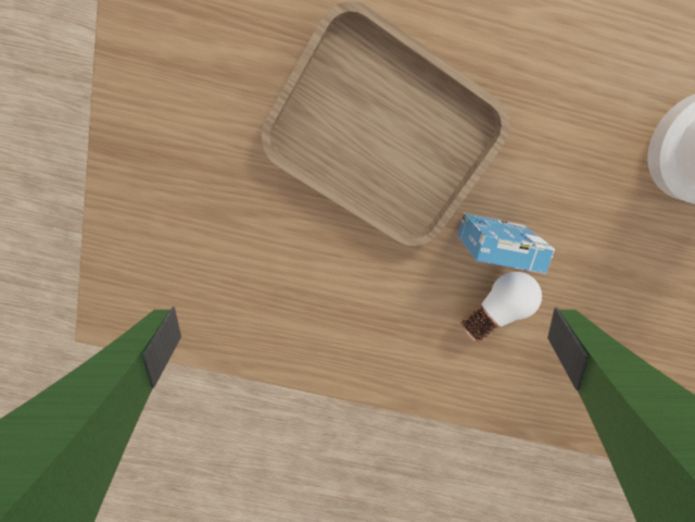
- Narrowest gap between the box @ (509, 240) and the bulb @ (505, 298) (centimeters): 1.7
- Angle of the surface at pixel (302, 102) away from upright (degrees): 90
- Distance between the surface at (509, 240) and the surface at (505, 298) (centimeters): 7.1
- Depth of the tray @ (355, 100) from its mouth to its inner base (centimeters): 1.7
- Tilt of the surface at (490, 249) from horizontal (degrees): 0
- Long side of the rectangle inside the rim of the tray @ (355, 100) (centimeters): 15.5
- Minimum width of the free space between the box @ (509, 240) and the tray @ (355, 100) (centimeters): 1.4
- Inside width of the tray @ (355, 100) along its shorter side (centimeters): 12.2
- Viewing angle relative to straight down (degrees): 19
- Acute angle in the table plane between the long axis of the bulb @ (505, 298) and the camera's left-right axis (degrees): 44
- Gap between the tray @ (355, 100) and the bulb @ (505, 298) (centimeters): 7.0
